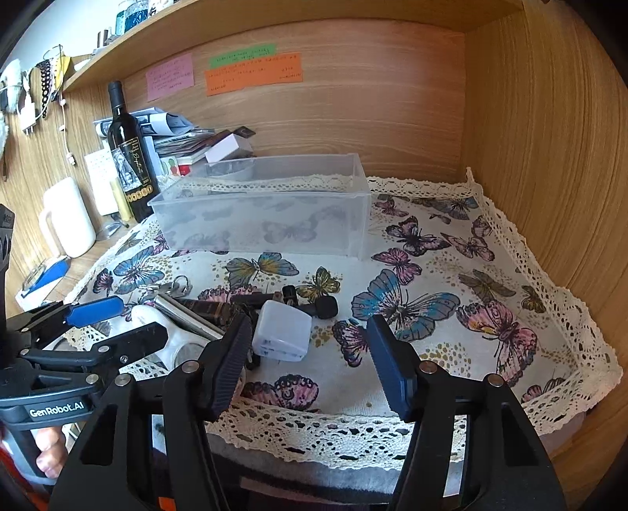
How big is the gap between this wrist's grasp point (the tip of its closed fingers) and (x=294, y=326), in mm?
30

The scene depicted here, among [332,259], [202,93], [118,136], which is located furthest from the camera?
[202,93]

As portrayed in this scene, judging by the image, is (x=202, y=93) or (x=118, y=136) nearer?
(x=118, y=136)

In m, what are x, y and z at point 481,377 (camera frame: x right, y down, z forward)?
(0.127, 0.085, 0.128)

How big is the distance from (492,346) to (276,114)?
0.493m

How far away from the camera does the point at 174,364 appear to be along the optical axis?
0.425 feet

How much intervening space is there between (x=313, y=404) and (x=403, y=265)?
0.168 meters

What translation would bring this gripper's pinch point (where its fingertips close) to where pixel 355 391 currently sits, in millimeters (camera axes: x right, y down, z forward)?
(30, 49, 11)

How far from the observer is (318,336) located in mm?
181

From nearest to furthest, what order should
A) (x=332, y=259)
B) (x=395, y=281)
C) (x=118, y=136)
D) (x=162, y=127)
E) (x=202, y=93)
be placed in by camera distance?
(x=395, y=281), (x=332, y=259), (x=118, y=136), (x=162, y=127), (x=202, y=93)

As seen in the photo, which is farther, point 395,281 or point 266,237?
point 266,237

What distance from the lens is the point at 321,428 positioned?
0.118m

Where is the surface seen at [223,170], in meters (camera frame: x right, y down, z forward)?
(-0.143, -0.153, 0.372)

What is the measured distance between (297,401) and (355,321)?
8.1cm

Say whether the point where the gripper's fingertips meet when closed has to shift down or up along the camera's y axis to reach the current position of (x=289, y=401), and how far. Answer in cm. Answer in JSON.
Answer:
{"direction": "down", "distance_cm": 5.4}

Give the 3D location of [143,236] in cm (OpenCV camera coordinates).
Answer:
(-27.0, -4.0, 33.2)

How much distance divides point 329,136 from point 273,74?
0.553 feet

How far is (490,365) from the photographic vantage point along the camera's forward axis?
0.134m

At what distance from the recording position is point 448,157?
392 millimetres

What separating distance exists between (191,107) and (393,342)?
575 millimetres

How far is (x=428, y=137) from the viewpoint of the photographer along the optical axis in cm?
38.1

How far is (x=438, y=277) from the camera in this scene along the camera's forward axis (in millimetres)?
215

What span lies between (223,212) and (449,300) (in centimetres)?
23.3

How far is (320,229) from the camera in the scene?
0.792 ft

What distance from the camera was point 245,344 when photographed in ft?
0.315

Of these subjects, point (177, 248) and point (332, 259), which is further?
point (177, 248)

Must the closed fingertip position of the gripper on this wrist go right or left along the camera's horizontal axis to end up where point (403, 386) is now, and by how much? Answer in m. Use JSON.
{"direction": "right", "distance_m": 0.029}
